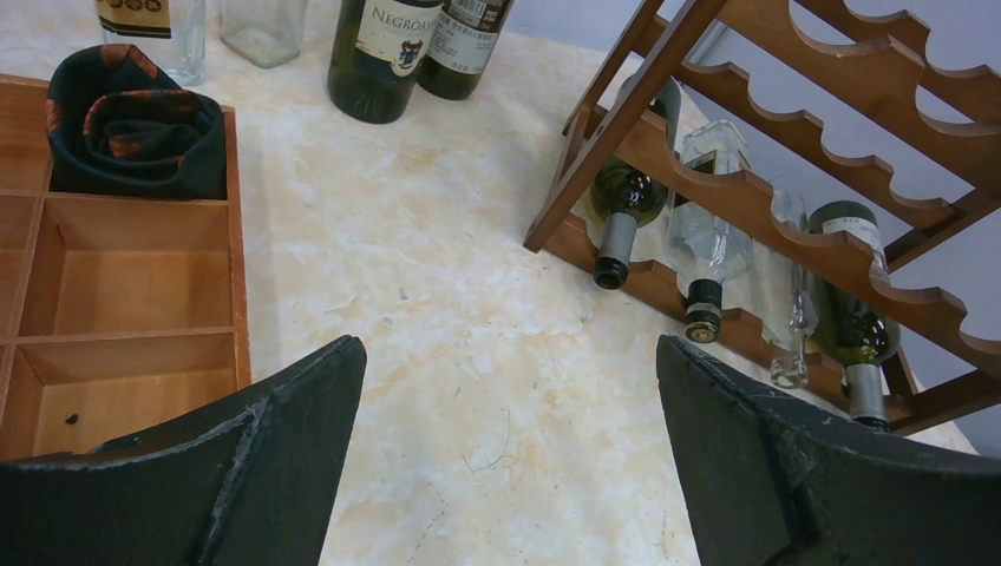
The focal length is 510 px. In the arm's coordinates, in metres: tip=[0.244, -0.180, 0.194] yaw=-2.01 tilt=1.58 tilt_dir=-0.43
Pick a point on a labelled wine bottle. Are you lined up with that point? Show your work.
Labelled wine bottle: at (627, 195)
Where the gripper would land if it went straight down: (375, 520)
Error right in the picture ≈ 0.169 m
Error up in the picture ≈ 0.286 m
Picture right, in the arm's axes = (cos(yaw), sin(yaw)) = (cos(-2.01), sin(-2.01)) = (-0.425, -0.905)
Picture up, in the arm's axes = (-sin(yaw), cos(yaw)) = (0.905, -0.425)
Move = error right * picture right + error up * picture up = 0.169 * (-0.425, -0.905) + 0.286 * (0.905, -0.425) = (0.187, -0.274) m
Goal = tip + move = (0.244, -0.180) + (0.187, -0.274) = (0.431, -0.454) m
Length of the move = sqrt(0.187^2 + (-0.274)^2) = 0.332 m
Lined up (within 0.02 m)? 0.332 >= 0.02, so no
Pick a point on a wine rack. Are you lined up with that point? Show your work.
Wine rack: at (870, 71)
Where the gripper would land if it went straight down: (375, 520)
Error right in the picture ≈ 0.201 m
Error up in the picture ≈ 0.206 m
Picture right, in the arm's axes = (cos(yaw), sin(yaw)) = (cos(-2.01), sin(-2.01)) = (-0.425, -0.905)
Picture up, in the arm's axes = (-sin(yaw), cos(yaw)) = (0.905, -0.425)
Move = error right * picture right + error up * picture up = 0.201 * (-0.425, -0.905) + 0.206 * (0.905, -0.425) = (0.101, -0.269) m
Goal = tip + move = (0.244, -0.180) + (0.101, -0.269) = (0.345, -0.449) m
Length of the move = sqrt(0.101^2 + (-0.269)^2) = 0.287 m
Lined up (within 0.02 m)? 0.287 >= 0.02, so no
